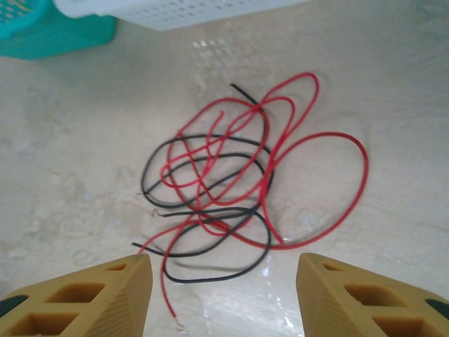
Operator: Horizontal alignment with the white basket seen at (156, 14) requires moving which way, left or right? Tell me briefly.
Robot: Left, I think.
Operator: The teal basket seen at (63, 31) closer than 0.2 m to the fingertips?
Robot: no
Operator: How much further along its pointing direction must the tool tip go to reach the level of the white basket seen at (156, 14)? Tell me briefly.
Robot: Approximately 0.23 m.
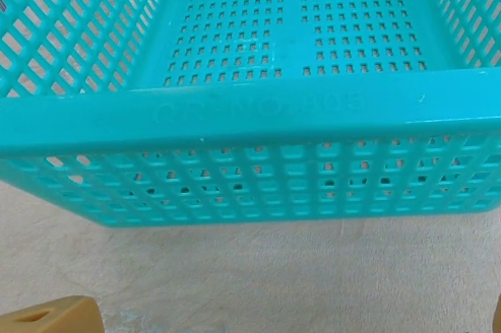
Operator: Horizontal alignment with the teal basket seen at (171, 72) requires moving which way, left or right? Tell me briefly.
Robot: Left, I think.
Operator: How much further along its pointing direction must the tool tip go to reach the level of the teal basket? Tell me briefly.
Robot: Approximately 0.19 m.
